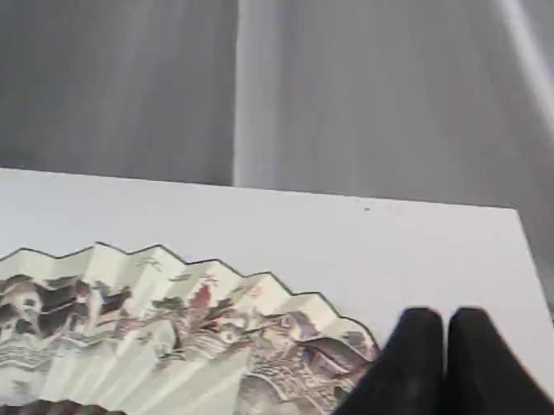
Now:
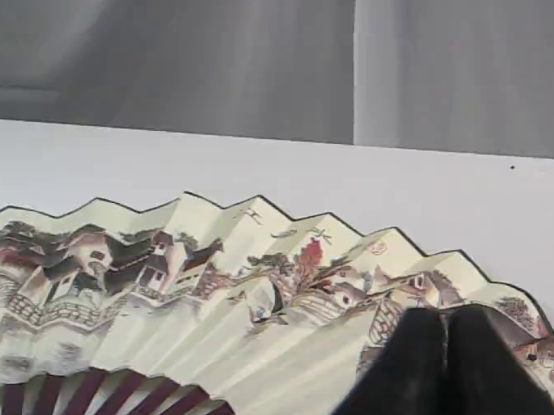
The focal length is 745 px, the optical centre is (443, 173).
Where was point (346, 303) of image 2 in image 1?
[230, 339]
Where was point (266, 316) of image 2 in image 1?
[168, 352]
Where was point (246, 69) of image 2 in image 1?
[129, 68]
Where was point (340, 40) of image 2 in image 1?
[222, 47]
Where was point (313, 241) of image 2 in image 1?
[204, 285]
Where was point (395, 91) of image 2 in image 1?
[274, 95]
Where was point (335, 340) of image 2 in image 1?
[221, 371]
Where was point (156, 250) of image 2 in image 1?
[78, 299]
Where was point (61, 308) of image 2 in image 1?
[8, 352]
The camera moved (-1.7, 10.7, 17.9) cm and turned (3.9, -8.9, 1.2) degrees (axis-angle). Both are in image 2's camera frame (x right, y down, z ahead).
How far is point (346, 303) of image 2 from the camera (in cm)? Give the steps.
Same point in image 1: (230, 339)
Lens distortion: small
Without the rotation = (230, 339) rotated by (-3.9, 8.9, -1.2) degrees = (352, 390)
Shift in y = 390 - 303 = 87 px
Pixels from centre = 390 - 173 = 217 px
Depth = (focal length × move down - pixels from centre × move ahead) / shift = (745 × 10.7 - 217 × 17.9) / 87 = (7971.5 - 3884.3) / 87 = 4087.2 / 87 = 47.0 cm
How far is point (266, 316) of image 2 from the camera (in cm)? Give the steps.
Same point in image 1: (168, 352)
Lens distortion: small
Without the rotation = (168, 352) rotated by (-3.9, 8.9, -1.2) degrees = (294, 402)
Shift in y = 402 - 316 = 86 px
Pixels from centre = 402 - 173 = 229 px
Depth = (focal length × move down - pixels from centre × move ahead) / shift = (745 × 10.7 - 229 × 17.9) / 86 = (7971.5 - 4099.1) / 86 = 3872.4 / 86 = 45.0 cm
